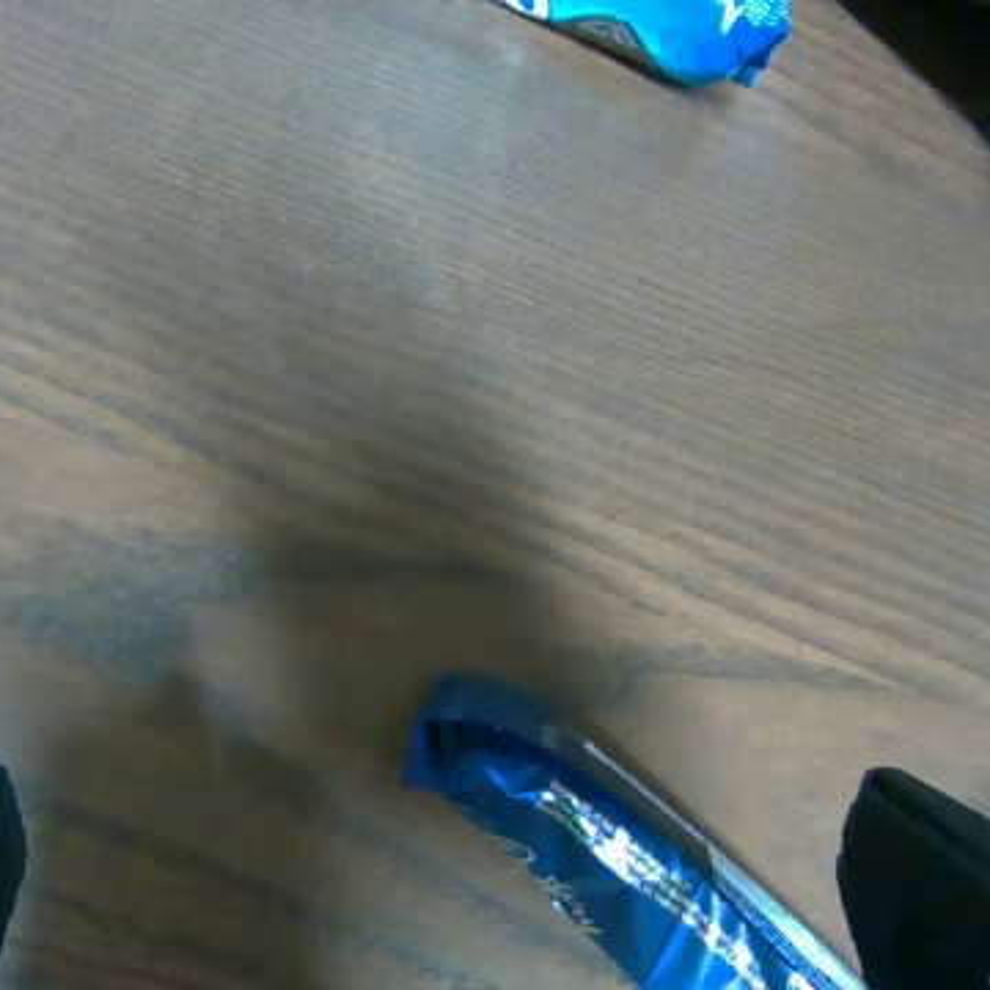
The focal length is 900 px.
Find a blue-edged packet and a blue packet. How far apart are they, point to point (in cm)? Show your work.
Blue-edged packet: pixel (642, 881), depth ≈ 17.2 cm
Blue packet: pixel (697, 39), depth ≈ 27.2 cm
Offset in the image plane ≈ 21.9 cm
Depth offset = 27.2 − 17.2 = 10.0 cm
Straight-line distance = √(offset in the image plane² + depth offset²) = √(21.9² + 10.0²) = 24.1 cm
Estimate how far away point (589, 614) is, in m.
0.216
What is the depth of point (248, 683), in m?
0.191
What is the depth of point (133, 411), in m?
0.207
